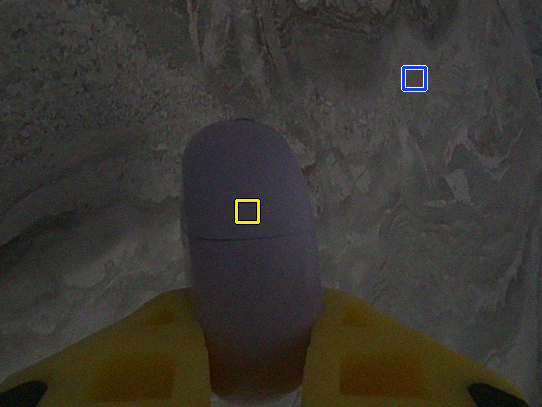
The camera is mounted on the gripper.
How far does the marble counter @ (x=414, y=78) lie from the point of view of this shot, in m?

0.270 meters.

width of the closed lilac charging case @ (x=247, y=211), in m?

0.019 meters.

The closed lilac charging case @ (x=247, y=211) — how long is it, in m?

0.042 meters.

